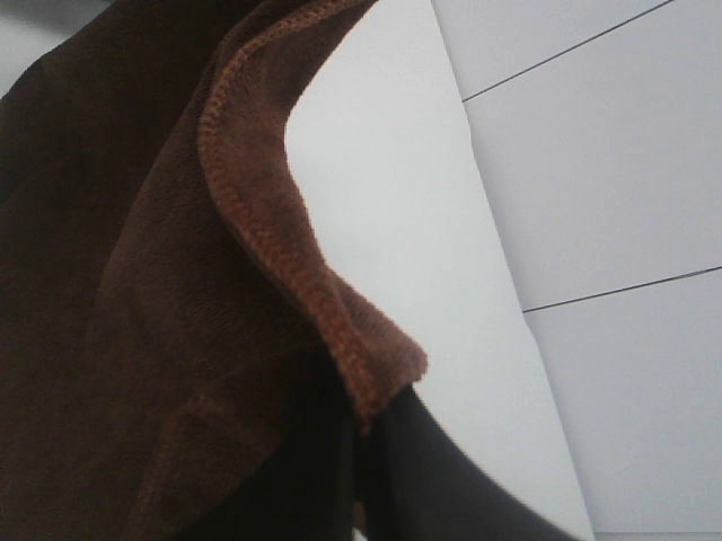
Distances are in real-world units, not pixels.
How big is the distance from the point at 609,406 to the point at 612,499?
0.136 meters

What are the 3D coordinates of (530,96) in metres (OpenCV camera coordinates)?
(0.222, -0.203, 0.743)

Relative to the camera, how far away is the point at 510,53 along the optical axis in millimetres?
747

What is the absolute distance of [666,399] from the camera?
2.376 feet

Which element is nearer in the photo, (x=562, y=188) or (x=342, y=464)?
(x=342, y=464)

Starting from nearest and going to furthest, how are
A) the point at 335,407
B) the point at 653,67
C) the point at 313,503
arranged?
the point at 313,503, the point at 335,407, the point at 653,67

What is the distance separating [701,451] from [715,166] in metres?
0.354

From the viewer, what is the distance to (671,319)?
0.704 metres

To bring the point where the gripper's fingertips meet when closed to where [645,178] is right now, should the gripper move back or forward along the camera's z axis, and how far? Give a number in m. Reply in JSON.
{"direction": "forward", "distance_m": 0.569}

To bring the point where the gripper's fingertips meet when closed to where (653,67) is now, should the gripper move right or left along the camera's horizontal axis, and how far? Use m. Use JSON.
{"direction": "right", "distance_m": 0.340}

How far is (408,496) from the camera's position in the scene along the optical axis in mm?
70

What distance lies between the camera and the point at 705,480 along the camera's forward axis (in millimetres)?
716

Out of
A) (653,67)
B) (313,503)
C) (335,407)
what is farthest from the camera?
(653,67)

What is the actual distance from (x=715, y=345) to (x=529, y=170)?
308 mm

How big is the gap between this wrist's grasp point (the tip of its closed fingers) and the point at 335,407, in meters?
0.028

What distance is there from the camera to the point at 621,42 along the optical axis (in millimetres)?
678

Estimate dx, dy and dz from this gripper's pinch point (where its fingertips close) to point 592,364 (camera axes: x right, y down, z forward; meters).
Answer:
(0.311, 0.121, 0.644)

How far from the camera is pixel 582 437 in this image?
788 millimetres

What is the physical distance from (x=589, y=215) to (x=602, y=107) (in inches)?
5.32

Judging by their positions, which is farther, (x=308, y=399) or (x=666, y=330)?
(x=666, y=330)

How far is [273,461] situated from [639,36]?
0.733m

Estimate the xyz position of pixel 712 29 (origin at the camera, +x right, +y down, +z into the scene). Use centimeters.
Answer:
(38.2, -24.1, 62.0)

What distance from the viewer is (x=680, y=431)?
72.1cm

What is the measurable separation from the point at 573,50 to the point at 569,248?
9.87 inches

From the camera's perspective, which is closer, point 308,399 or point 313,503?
point 313,503

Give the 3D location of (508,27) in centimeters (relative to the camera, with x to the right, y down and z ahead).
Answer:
(19.1, -29.2, 74.1)

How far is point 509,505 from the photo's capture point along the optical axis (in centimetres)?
6.8
